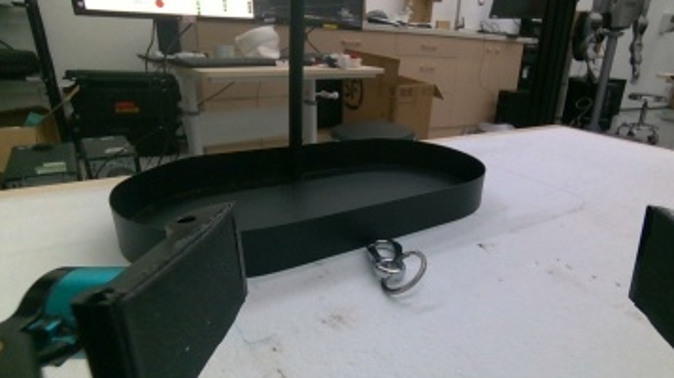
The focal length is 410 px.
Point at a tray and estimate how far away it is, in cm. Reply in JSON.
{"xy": [325, 197], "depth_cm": 35.4}
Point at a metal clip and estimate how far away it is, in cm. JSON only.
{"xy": [386, 256], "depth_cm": 26.9}
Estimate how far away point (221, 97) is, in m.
2.33
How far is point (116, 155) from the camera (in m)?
1.40
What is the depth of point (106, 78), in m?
2.18
